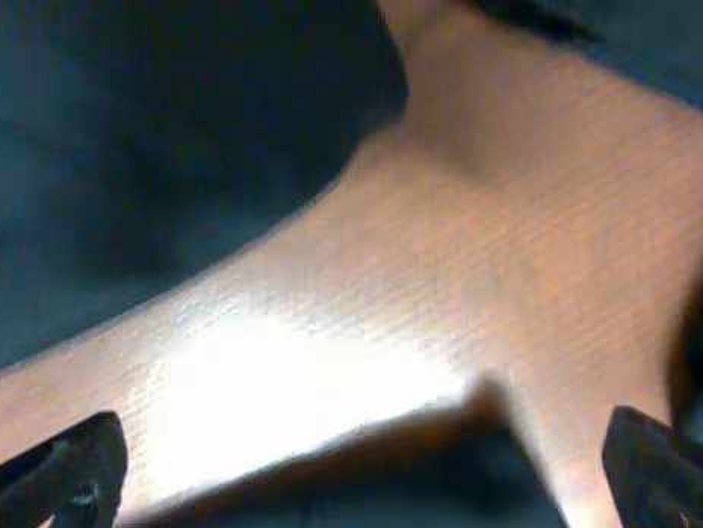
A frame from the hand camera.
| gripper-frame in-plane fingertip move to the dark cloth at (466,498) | right 3 centimeters, then down 6 centimeters |
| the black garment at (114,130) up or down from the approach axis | up |
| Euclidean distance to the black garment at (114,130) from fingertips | 10 centimeters |
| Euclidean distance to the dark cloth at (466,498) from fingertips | 8 centimeters |
